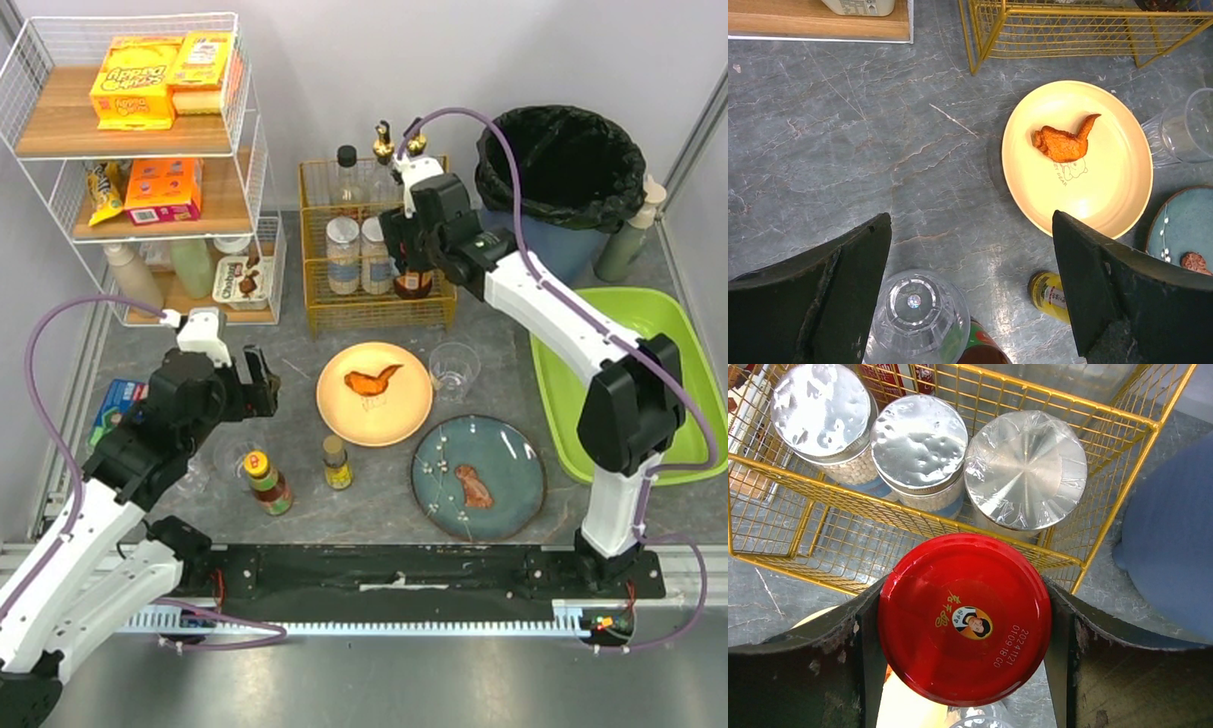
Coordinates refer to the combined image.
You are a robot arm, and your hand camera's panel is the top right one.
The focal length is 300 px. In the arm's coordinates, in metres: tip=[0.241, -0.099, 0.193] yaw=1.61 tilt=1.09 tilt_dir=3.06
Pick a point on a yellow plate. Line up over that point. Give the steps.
Yellow plate: pixel (1092, 193)
Going straight down, the gripper lands at: (935, 235)
Error right in the image ≈ 0.193 m
Error up in the image ≈ 0.050 m
Image right, in the arm's axes = (cos(yaw), sin(yaw)) = (cos(1.61), sin(1.61)) = (-0.039, 0.999)
Image up, in the arm's axes = (-sin(yaw), cos(yaw)) = (-0.999, -0.039)
Move = error right * image right + error up * image up = 0.193 * (-0.039, 0.999) + 0.050 * (-0.999, -0.039) = (-0.057, 0.191) m
New position = tip + move = (0.241, -0.099) + (-0.057, 0.191) = (0.184, 0.092) m
Length of the move = sqrt((-0.057)^2 + 0.191^2) = 0.199 m
Lined up before moving (within 0.02 m)? 0.199 >= 0.02, so no
